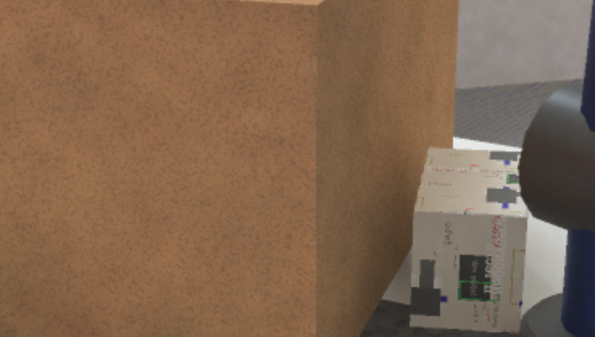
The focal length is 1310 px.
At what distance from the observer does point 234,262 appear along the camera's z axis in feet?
2.269

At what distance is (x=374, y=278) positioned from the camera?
82.0 cm

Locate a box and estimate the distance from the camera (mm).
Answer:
(468, 242), 780 mm

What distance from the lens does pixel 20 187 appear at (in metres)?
0.716

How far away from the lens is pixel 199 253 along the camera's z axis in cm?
69.6

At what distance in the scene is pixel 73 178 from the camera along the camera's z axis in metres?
0.705

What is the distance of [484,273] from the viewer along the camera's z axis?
785 millimetres

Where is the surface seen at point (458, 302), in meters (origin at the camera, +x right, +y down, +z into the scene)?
(0.098, 0.081, 0.793)

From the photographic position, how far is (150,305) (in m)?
0.715

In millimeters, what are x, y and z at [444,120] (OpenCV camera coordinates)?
(113, -37, 1009)

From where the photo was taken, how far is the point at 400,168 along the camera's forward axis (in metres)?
0.866
